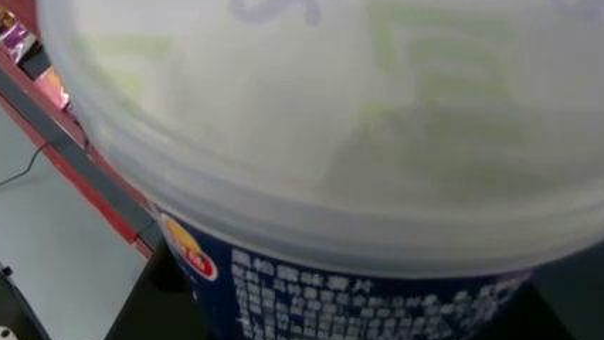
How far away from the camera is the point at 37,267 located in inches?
50.19

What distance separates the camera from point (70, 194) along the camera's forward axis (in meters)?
1.37

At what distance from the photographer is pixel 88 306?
1.21 m

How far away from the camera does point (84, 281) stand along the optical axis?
4.082 ft

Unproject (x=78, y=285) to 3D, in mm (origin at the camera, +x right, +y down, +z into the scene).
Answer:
(-611, 317, 1239)

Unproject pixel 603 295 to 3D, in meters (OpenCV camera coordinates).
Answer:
(0.172, 0.072, 0.276)

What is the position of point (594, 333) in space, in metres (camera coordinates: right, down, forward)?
(0.160, 0.090, 0.264)

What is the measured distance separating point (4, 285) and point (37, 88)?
59.7 cm

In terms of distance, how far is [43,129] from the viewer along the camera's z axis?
4.462ft

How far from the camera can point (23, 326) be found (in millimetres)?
424

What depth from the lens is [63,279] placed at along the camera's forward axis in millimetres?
1251

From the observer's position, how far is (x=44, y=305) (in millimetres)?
1218

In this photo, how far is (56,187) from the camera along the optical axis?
54.77 inches

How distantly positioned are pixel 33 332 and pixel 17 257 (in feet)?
3.42
